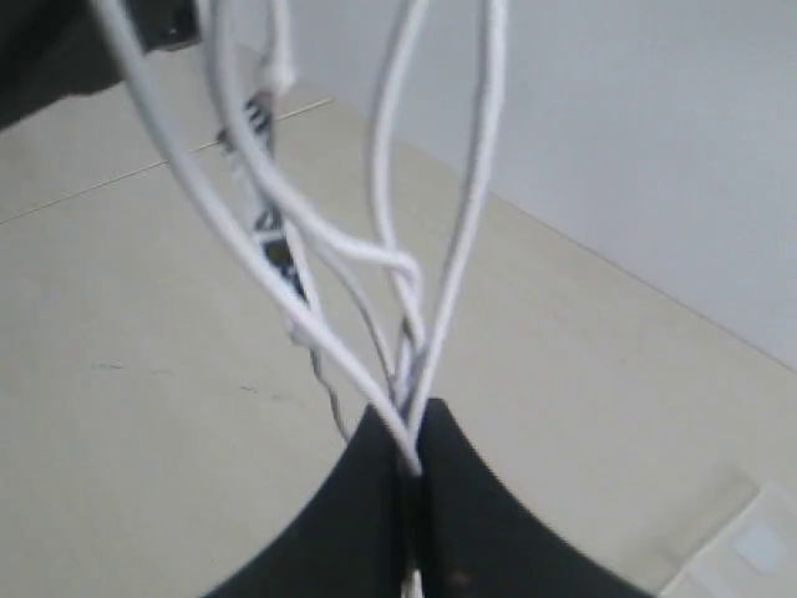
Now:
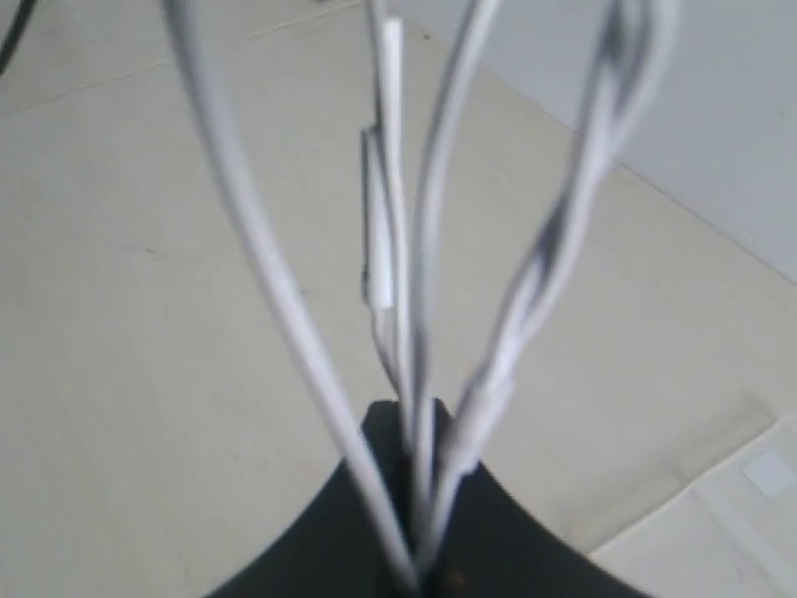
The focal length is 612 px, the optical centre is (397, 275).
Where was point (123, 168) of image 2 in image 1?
[93, 280]
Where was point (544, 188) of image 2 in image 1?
[510, 272]
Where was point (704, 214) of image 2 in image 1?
[664, 288]
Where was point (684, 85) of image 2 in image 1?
[630, 170]
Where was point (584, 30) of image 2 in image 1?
[533, 124]
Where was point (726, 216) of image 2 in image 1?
[685, 288]
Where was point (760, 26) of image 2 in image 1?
[693, 115]
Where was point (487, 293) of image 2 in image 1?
[464, 380]
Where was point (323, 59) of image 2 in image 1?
[288, 160]
